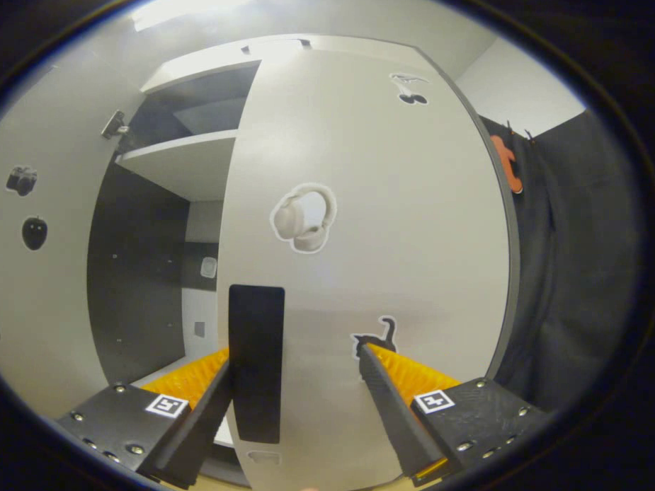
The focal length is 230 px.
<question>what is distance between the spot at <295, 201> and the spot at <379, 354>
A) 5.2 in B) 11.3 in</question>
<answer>A</answer>
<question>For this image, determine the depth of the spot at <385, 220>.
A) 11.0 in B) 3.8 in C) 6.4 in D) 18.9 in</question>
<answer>C</answer>
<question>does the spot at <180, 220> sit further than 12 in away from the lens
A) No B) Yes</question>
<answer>B</answer>
